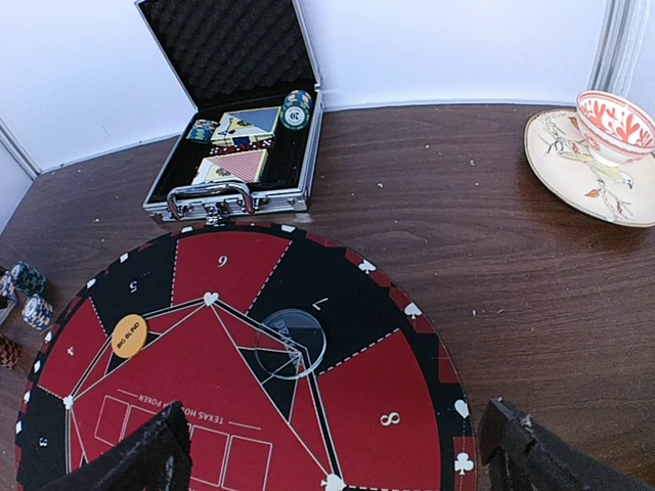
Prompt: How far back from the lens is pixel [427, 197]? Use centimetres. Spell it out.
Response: thirty-five centimetres

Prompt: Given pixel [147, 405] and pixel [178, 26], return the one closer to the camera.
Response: pixel [147, 405]

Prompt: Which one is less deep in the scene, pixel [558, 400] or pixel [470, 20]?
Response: pixel [558, 400]

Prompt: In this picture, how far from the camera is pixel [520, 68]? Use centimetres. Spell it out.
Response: forty-one centimetres

